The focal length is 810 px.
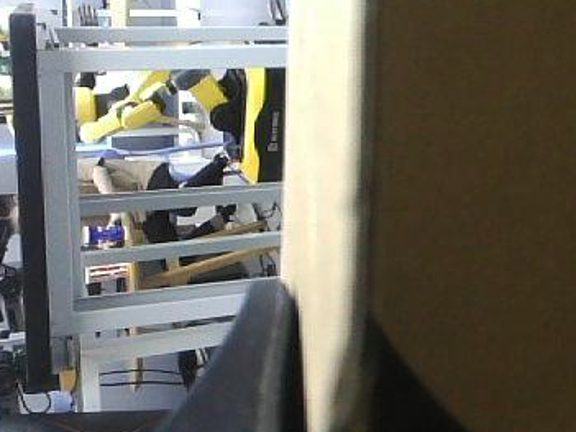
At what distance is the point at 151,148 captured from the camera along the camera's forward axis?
5520mm

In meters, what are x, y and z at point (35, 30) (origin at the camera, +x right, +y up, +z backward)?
(-0.558, 0.410, -1.772)

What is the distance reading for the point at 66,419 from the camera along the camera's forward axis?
81.59 inches

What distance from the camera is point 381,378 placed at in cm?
9.0

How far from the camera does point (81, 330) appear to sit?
2.118 meters

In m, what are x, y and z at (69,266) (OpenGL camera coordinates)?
(-0.533, -0.122, -2.024)

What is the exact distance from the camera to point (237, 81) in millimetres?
4978

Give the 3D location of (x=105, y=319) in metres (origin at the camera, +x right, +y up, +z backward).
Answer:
(-0.471, -0.265, -2.158)

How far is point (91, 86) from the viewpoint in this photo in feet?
15.704

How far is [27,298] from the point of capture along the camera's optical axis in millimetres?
1976

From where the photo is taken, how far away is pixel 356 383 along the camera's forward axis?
8.9 centimetres

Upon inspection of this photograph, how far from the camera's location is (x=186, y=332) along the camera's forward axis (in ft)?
7.823
